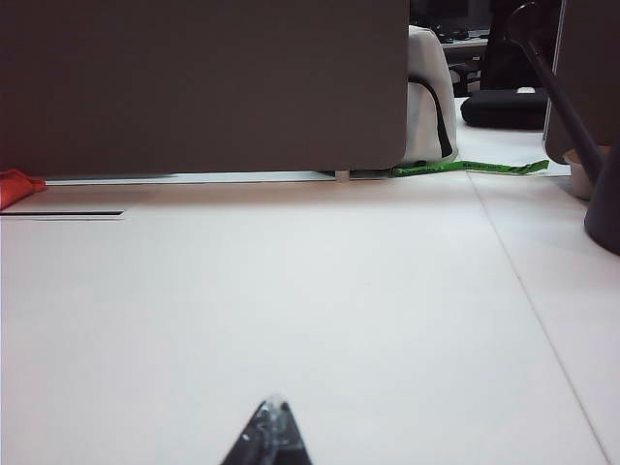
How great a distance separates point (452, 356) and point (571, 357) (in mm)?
86

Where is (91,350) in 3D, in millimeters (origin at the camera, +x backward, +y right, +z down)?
(-378, -191, 102)

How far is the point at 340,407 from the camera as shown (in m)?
0.304

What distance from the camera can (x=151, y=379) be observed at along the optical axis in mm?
341

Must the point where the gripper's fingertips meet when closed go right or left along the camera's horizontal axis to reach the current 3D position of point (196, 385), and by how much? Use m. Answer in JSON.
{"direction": "left", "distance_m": 0.081}

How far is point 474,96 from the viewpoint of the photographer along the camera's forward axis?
1.040 meters

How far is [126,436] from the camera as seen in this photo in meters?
0.295

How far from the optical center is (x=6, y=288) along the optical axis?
19.06 inches

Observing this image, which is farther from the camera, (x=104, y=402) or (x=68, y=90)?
(x=68, y=90)

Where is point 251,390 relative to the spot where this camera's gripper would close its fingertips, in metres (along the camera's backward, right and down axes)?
(-0.228, -0.038, 0.080)

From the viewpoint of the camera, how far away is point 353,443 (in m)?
0.278

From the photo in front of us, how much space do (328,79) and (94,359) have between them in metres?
0.478

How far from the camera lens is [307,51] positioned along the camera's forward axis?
634 mm

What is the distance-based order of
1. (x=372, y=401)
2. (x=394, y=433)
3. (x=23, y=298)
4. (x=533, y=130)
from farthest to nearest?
1. (x=533, y=130)
2. (x=23, y=298)
3. (x=372, y=401)
4. (x=394, y=433)

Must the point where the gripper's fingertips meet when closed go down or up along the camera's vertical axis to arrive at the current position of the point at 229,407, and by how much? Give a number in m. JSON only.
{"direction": "down", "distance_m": 0.087}

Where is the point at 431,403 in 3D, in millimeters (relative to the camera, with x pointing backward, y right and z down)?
(-302, 79, 118)

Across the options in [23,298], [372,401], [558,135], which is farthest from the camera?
[558,135]

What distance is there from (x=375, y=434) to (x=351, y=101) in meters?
0.497

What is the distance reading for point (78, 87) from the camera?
0.701 metres

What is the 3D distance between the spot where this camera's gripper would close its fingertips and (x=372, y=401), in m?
0.231

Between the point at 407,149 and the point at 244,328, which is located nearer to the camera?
the point at 244,328

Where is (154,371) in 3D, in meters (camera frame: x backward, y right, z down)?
(-0.349, -0.127, 0.111)

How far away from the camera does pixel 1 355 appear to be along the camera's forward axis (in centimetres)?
38.0

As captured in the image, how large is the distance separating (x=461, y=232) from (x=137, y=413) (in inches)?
15.43

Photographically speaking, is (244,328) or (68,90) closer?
(244,328)

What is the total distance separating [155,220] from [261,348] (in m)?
0.340

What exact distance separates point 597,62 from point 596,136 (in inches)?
4.00
